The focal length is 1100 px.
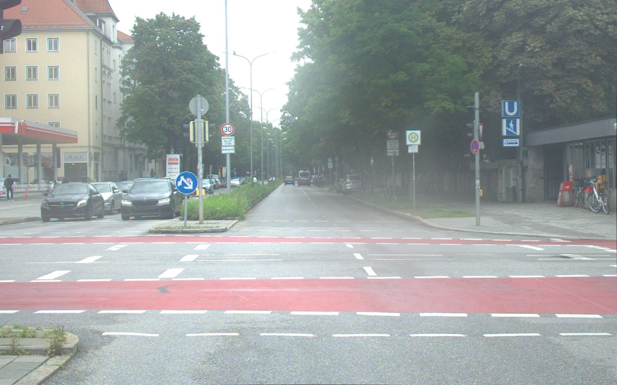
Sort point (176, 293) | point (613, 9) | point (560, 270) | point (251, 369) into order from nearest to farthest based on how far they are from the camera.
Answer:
point (251, 369) → point (176, 293) → point (560, 270) → point (613, 9)

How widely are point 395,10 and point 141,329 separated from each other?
40668 mm

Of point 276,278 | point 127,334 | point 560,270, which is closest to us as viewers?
point 127,334

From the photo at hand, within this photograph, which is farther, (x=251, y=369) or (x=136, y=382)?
(x=251, y=369)

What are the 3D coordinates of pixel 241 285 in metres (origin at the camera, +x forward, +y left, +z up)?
(14.95, 0.88, -1.31)

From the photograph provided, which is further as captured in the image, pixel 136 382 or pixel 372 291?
pixel 372 291

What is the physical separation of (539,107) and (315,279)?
3407cm

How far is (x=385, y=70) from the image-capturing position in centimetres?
4629

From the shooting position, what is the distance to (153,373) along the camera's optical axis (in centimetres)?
839

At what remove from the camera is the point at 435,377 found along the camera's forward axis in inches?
327

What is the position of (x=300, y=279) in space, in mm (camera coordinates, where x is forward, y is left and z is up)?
(15698, 79, -1290)

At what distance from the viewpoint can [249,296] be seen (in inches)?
533

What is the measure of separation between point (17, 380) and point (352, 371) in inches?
99.0

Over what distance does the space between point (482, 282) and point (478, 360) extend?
617 centimetres

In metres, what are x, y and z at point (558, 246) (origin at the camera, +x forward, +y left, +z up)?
(23.26, -5.32, -1.21)

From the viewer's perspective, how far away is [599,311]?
12.1 metres

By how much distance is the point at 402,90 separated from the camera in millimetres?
46811

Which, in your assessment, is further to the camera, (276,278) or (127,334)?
(276,278)

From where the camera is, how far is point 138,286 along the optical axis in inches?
594

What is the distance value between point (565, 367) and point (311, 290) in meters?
5.97

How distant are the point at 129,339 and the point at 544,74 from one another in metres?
38.3

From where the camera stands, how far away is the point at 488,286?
14.8 meters

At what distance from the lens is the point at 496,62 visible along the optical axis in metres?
47.8
